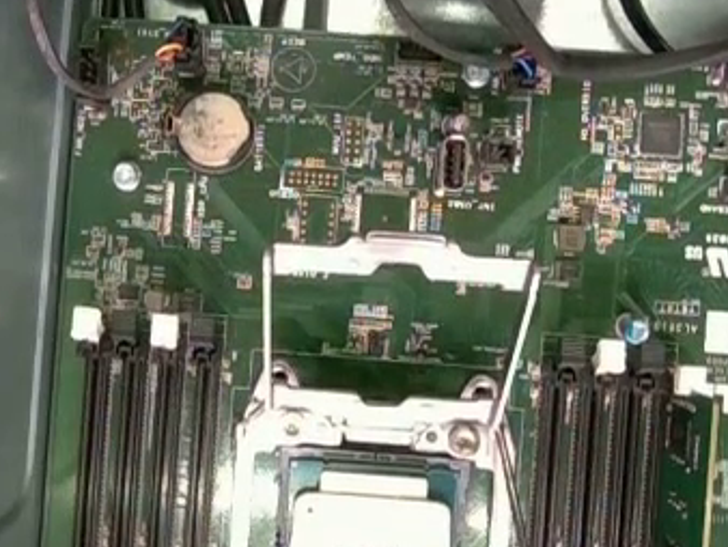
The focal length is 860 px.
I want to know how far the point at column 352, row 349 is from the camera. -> 23.6 centimetres
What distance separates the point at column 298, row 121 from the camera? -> 23.4 centimetres
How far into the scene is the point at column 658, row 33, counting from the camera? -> 23.7 centimetres
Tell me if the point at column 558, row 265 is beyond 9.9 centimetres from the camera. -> yes
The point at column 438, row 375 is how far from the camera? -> 23.7 centimetres
